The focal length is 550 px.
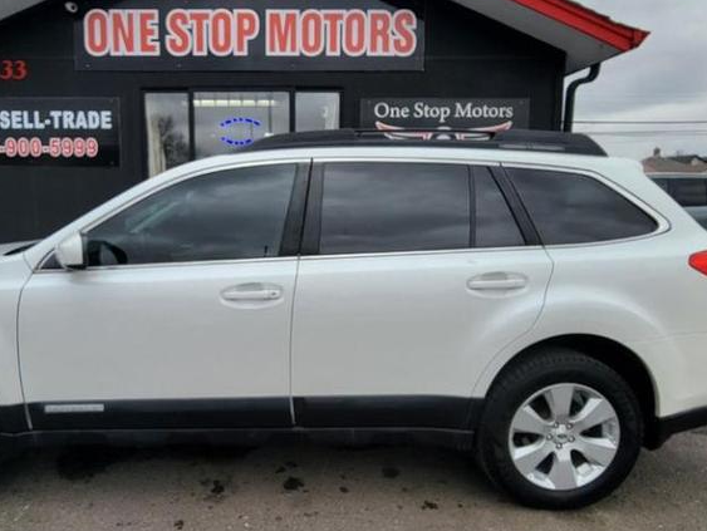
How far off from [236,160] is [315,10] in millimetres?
3746

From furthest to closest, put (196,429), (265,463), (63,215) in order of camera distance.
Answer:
(63,215) → (265,463) → (196,429)

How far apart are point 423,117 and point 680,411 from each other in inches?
160

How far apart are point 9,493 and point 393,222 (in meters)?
2.52

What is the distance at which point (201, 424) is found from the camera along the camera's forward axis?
2737 millimetres

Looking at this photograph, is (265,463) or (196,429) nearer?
(196,429)

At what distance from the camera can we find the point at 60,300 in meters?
2.53

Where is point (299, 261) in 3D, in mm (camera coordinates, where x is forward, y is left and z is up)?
(2725, 281, 22)

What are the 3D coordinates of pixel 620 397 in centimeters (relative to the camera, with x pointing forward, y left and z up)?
(297, -129, -65)

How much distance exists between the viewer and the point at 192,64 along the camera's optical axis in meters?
5.72

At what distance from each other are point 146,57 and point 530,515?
5393mm

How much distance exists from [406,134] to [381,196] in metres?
0.52

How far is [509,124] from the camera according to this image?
6.34 metres

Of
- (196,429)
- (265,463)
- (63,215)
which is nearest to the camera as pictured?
(196,429)

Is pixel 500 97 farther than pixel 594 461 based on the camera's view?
Yes

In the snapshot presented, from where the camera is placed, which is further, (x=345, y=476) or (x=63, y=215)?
(x=63, y=215)

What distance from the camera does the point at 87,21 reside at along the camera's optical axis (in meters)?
5.51

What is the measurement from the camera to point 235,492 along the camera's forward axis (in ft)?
9.73

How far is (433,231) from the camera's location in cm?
288

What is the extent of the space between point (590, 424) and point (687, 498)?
2.74 ft

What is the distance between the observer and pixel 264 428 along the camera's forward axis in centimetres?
281

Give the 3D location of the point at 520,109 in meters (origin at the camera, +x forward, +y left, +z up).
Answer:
(6.35, -1.77, 1.71)

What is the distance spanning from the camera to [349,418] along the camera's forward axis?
9.33 feet
